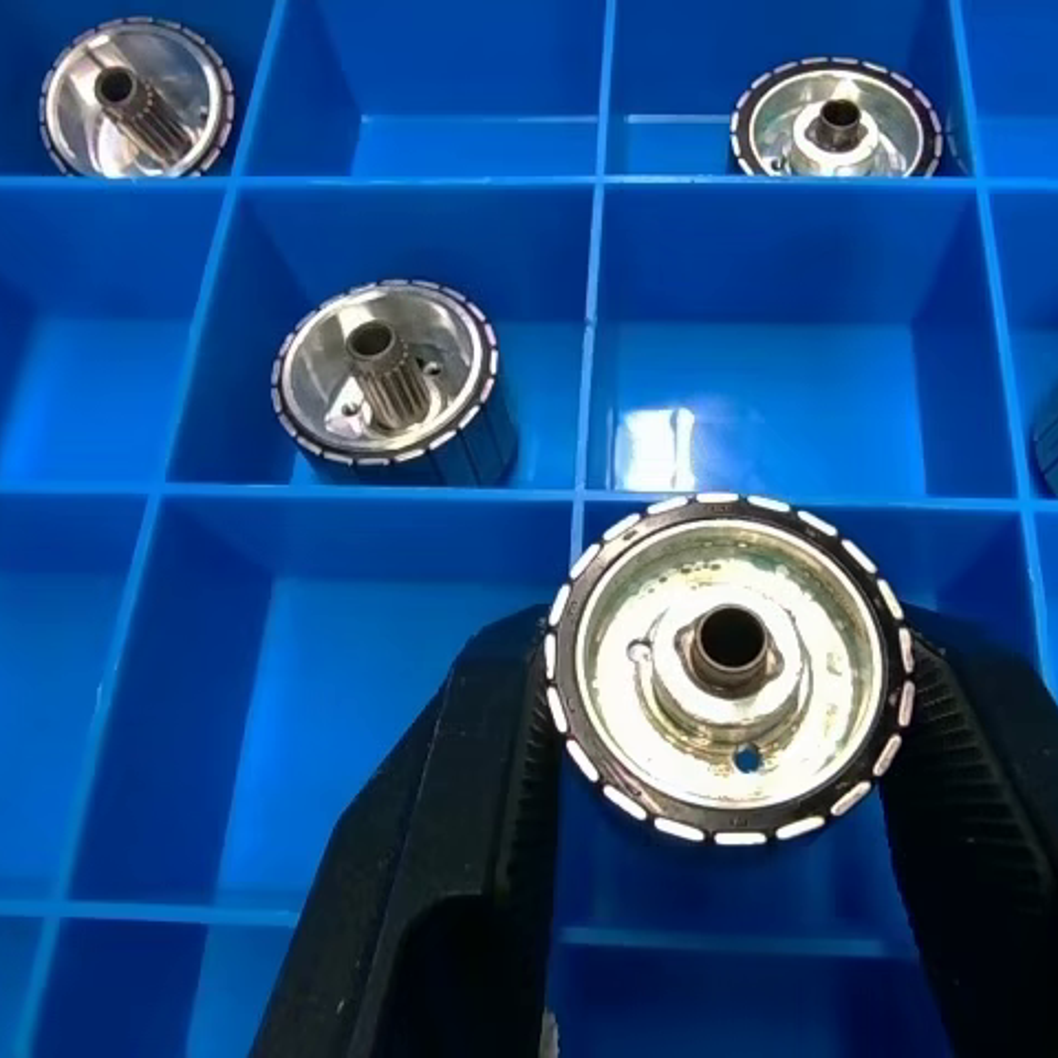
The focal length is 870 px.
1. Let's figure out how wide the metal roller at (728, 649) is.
0.034 metres
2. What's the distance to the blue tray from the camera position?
0.113 metres
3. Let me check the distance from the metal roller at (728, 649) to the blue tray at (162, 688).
0.076 metres
